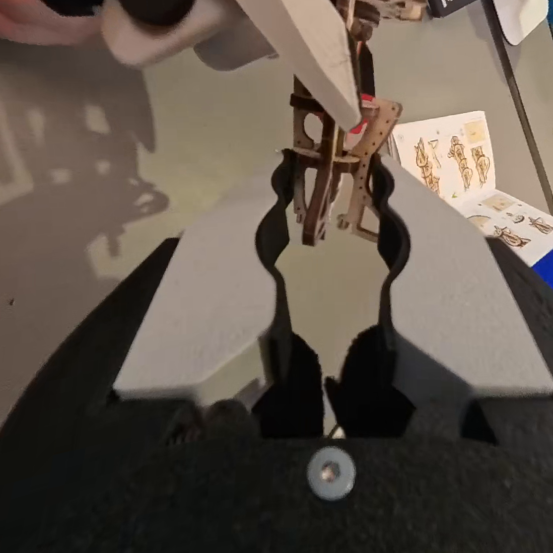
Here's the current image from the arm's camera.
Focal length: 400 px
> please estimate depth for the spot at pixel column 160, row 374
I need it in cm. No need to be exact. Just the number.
7
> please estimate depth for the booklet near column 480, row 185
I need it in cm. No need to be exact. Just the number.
39
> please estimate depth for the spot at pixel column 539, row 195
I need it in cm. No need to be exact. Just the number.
48
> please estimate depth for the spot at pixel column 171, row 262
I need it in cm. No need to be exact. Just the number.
9
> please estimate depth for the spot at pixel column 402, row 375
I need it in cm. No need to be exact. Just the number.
7
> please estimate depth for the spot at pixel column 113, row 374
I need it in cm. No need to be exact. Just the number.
7
